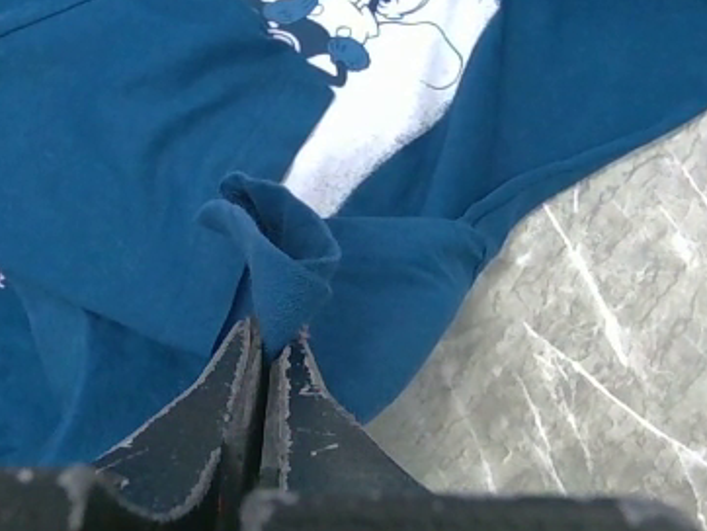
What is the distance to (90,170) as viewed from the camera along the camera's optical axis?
1.162 feet

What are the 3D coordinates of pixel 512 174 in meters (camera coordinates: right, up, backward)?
(0.077, 0.045, -0.381)

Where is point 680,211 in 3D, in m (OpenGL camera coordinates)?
(0.160, 0.026, -0.384)

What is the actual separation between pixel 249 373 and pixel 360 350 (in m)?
0.169

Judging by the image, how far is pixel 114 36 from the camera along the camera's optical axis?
377 millimetres

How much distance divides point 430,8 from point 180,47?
0.447 feet

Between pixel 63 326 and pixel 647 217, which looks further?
pixel 647 217

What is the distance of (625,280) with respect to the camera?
368 millimetres

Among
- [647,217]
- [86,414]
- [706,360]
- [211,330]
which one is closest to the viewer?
[86,414]

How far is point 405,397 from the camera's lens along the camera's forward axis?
340 mm

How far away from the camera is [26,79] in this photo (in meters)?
0.368

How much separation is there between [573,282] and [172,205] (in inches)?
7.50

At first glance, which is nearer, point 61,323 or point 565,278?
point 61,323

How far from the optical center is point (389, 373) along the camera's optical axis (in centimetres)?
28.2

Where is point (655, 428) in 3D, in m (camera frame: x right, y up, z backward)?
(0.132, -0.071, -0.344)

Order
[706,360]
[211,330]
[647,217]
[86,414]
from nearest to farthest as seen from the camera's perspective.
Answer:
1. [86,414]
2. [211,330]
3. [706,360]
4. [647,217]

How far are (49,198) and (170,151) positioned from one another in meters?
0.061

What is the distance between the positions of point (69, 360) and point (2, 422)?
3.8 cm

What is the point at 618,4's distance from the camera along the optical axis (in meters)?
0.424

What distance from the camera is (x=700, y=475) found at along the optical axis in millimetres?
339

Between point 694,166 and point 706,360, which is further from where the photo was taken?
point 694,166

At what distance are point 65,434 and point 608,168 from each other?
0.284 meters

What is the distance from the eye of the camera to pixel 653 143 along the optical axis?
397 millimetres
